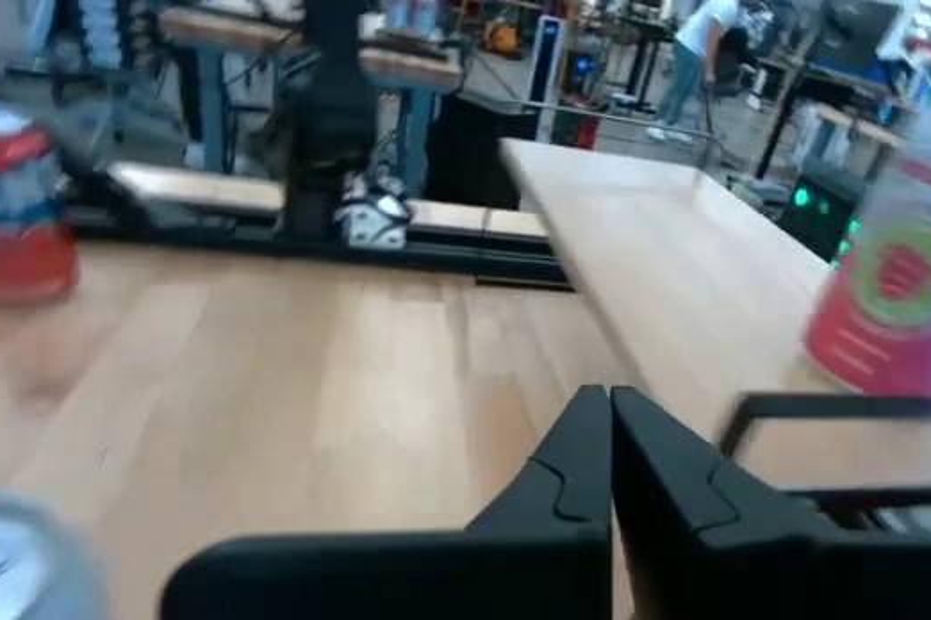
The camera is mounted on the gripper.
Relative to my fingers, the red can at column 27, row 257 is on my left.
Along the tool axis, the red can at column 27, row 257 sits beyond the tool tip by 27.3 cm.
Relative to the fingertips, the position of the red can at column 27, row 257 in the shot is higher.
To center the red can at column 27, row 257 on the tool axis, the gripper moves 35.5 cm to the left and 4.0 cm down.
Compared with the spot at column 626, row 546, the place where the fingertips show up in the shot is higher.
